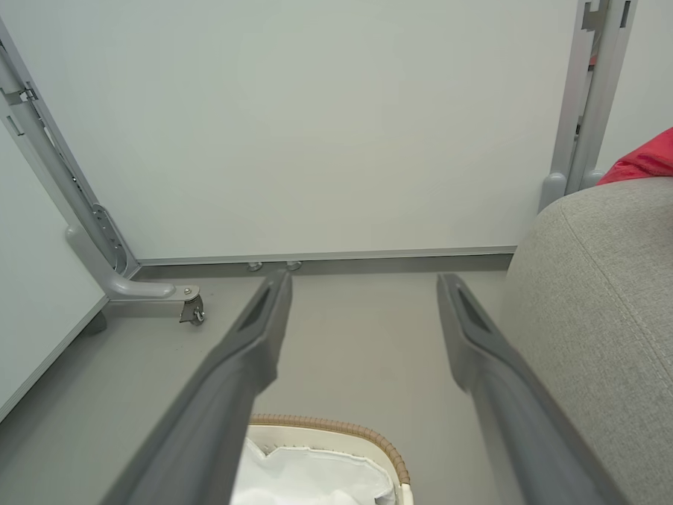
I'm trying to figure out how much farther back point (335, 342) is than point (197, 450). Any idea?
1. 35.8 cm
2. 66.9 cm
Answer:
2
I'm trying to figure out how much farther back point (343, 271) is than point (577, 275). Any idea?
1. 60.3 cm
2. 103.5 cm
Answer:
1
Let me know the depth of point (418, 154).
1. 68.9 cm
2. 9.7 cm
3. 35.8 cm
4. 18.6 cm
Answer:
1
the depth at point (19, 485)?
1. 215.1 cm
2. 415.5 cm
3. 57.6 cm
4. 111.3 cm
Answer:
3
What is the distance between point (577, 275) and point (335, 342), measured point to point?
1. 25.3 cm
2. 49.4 cm
Answer:
2
Judge whether point (671, 105) lies more than 30 cm away from the camera.
1. Yes
2. No
Answer:
1
From point (343, 271), how far is point (197, 450)?
1. 143.3 cm
2. 52.0 cm
3. 86.3 cm
4. 31.3 cm
Answer:
3
